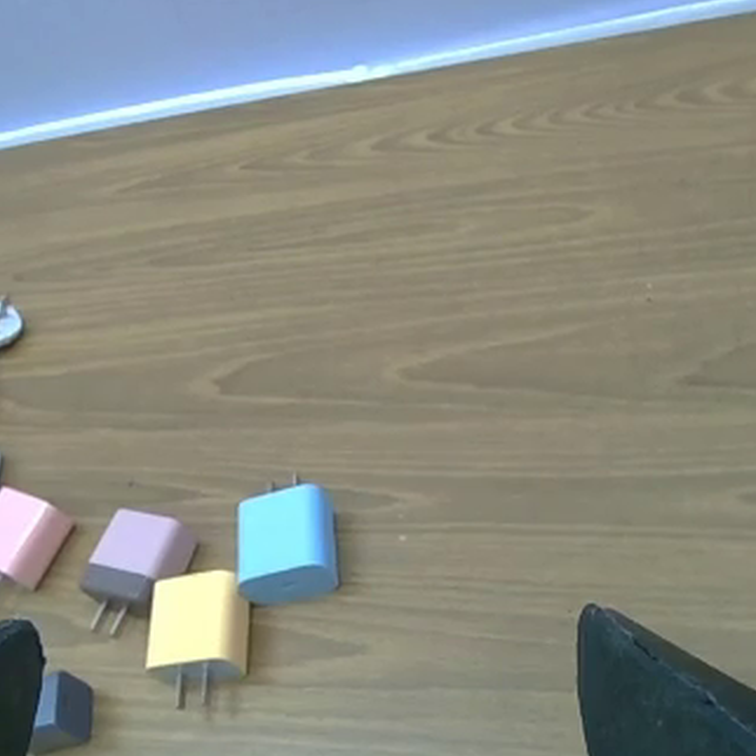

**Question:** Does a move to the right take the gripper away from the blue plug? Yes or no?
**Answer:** yes

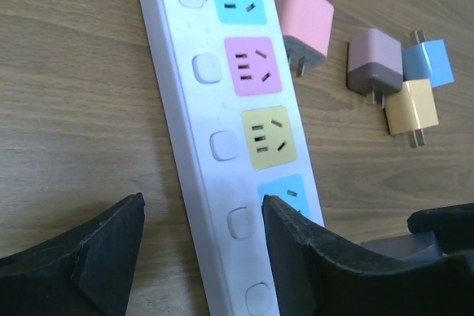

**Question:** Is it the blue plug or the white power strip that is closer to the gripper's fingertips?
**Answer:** the white power strip

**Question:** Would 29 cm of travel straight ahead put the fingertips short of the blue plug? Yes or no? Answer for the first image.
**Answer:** no

